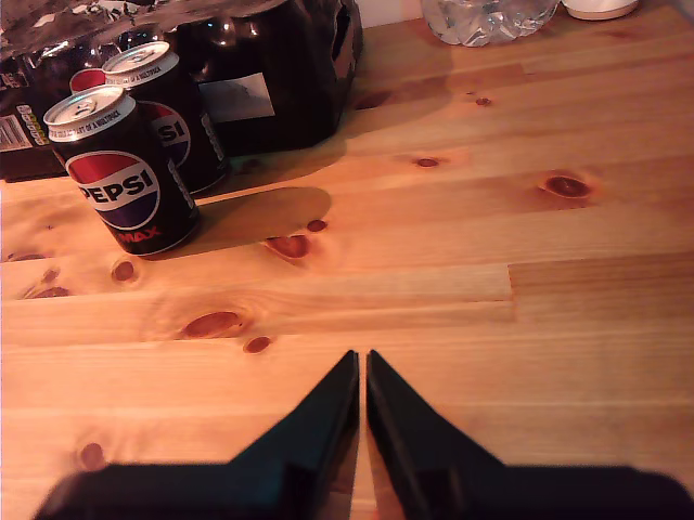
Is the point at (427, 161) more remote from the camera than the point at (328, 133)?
no

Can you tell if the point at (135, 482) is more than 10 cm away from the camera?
no

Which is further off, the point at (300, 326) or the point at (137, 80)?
the point at (137, 80)

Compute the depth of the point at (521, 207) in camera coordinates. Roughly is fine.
approximately 33 cm

